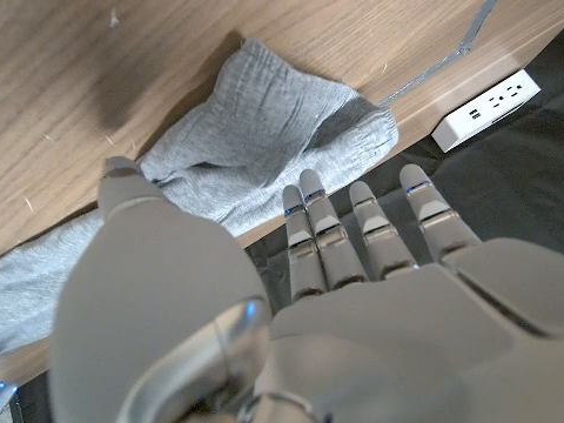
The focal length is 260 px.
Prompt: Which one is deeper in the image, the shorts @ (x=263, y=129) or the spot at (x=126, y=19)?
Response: The shorts @ (x=263, y=129)

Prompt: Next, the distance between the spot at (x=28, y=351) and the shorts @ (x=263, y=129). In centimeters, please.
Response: 57.8 centimeters

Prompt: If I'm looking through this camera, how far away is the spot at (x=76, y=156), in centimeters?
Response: 14.9 centimeters

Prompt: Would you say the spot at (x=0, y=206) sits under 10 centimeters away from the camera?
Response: No

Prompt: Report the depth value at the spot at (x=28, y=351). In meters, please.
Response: 0.429 meters

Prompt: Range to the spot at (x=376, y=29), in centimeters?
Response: 19.0 centimeters

